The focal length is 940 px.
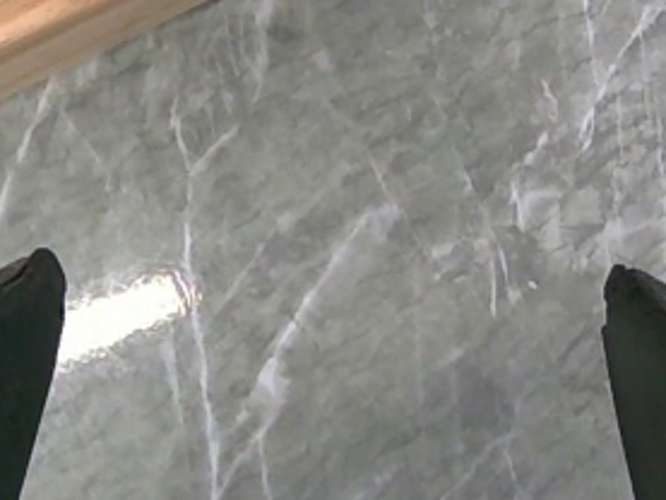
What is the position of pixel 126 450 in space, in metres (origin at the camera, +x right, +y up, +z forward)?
(-0.083, -0.080, 0.390)

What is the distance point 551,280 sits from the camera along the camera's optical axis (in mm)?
416

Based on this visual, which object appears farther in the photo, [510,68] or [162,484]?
[510,68]

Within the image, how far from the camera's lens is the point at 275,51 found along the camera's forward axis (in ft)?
1.364

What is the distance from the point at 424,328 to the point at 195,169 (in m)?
0.119

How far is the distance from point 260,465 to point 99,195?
13.0 centimetres

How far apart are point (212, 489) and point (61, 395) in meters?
0.072

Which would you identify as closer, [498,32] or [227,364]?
[227,364]

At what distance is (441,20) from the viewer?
42.6 cm

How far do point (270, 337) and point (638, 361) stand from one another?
0.277m

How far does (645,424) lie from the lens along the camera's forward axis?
130 millimetres

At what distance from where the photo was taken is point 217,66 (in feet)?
1.352

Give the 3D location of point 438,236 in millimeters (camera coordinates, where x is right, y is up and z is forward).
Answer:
(47, 6, 413)

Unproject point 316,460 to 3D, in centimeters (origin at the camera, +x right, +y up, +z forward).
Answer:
(-0.6, -8.6, 39.7)

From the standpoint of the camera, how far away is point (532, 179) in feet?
1.381

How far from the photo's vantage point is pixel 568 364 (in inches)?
16.24

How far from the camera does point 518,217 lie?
1.372 ft

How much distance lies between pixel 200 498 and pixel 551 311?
16.8 centimetres

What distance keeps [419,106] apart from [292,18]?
2.75 inches

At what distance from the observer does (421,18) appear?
425 millimetres
